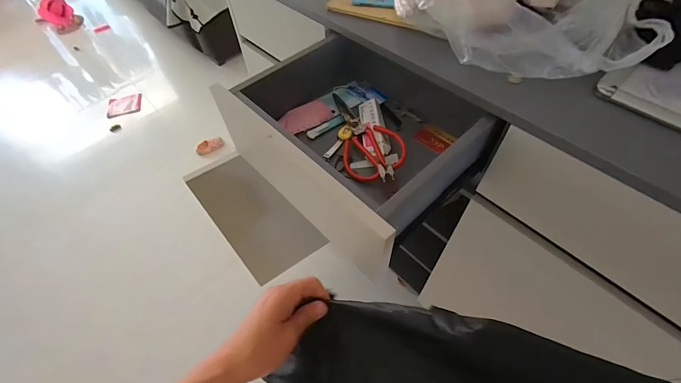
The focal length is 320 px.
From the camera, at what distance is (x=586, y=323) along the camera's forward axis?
0.575 metres

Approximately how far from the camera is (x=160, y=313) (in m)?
1.501

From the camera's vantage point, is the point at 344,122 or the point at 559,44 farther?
the point at 344,122

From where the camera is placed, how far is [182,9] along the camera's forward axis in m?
1.930

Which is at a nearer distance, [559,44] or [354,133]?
[559,44]

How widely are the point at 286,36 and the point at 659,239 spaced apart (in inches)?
34.28

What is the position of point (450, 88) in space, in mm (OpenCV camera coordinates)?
(174, -164, 502)

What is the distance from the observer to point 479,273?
0.795 meters

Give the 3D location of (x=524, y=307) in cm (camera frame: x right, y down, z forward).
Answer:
(40.4, 25.5, 69.7)

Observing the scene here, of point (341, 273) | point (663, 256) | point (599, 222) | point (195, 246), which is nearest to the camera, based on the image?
point (663, 256)

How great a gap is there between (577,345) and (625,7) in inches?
22.28

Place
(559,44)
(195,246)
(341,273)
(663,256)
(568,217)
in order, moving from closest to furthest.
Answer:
1. (559,44)
2. (663,256)
3. (568,217)
4. (341,273)
5. (195,246)

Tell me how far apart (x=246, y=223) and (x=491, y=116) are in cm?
59.0

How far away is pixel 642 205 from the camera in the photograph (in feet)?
1.823

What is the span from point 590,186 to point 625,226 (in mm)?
103

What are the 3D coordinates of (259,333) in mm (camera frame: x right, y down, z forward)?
(-74, 129, 288)

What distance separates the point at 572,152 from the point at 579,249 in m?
0.370

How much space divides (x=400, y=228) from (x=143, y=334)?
1697mm

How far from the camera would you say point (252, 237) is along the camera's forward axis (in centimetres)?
80.0

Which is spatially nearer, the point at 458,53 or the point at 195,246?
the point at 458,53

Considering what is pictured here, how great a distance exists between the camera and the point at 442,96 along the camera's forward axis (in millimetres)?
606

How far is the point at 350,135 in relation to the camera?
60.5 centimetres

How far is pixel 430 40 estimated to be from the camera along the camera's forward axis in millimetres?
593
